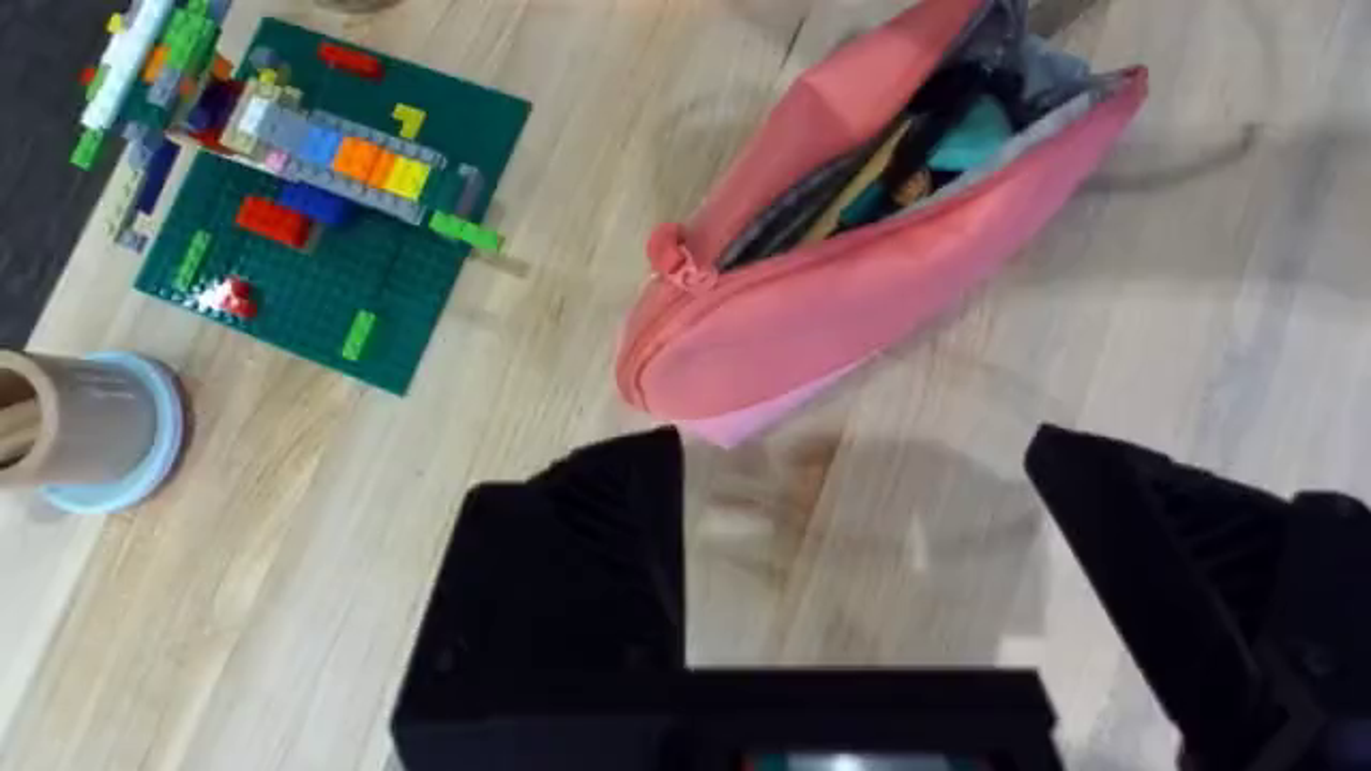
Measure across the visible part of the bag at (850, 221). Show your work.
Physical size ≈ 22.0 cm
Edges: (657, 415), (1033, 39)
Size in pixels = √((1033 − 657)² + (415 − 39)²) = 532 px
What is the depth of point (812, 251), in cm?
27.3
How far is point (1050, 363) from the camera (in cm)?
34.6
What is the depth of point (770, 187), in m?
0.285
